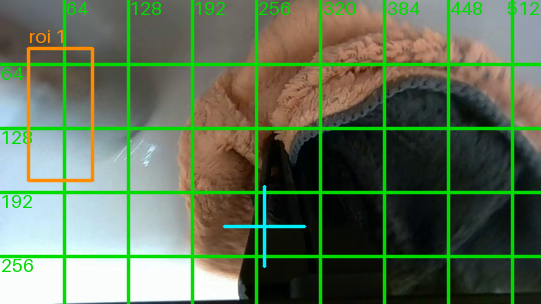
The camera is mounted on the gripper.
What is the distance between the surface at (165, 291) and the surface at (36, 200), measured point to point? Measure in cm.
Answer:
Approximately 12.3 centimetres
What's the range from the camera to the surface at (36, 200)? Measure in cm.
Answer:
Approximately 20.6 centimetres
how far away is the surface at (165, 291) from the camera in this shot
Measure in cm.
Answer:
Approximately 22.5 centimetres
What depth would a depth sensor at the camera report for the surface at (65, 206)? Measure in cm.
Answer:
Approximately 20.8 centimetres
